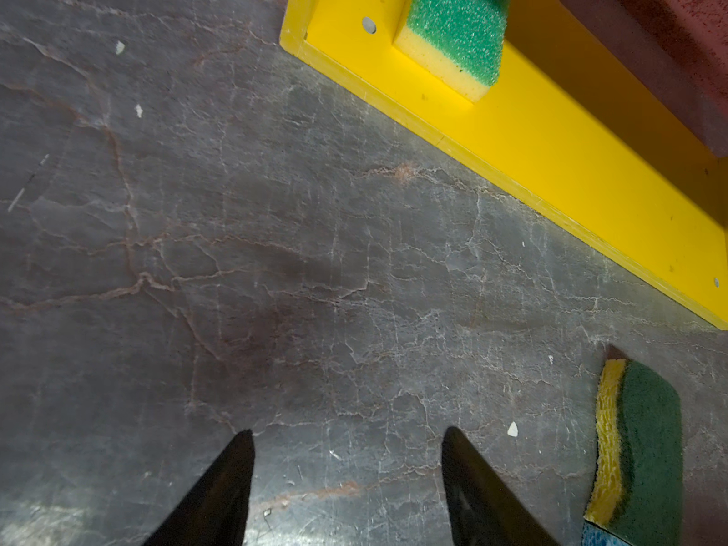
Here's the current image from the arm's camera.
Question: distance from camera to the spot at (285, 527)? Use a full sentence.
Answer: In camera coordinates, the spot at (285, 527) has a depth of 0.136 meters.

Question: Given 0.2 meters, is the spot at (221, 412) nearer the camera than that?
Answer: yes

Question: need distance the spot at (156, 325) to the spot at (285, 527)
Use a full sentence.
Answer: The real-world distance between the spot at (156, 325) and the spot at (285, 527) is approximately 0.101 meters.

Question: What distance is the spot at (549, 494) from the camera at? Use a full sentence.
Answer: From the lens, the spot at (549, 494) is about 0.210 meters away.

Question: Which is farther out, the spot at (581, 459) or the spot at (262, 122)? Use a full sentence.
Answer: In terms of distance to the camera, between the spot at (581, 459) and the spot at (262, 122) the larger belongs to the spot at (581, 459).

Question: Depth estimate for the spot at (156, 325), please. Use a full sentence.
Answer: The z-distance from the camera to the spot at (156, 325) is 0.126 meters.

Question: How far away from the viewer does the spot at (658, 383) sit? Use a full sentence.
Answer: The spot at (658, 383) has a depth from the camera of 0.243 meters.

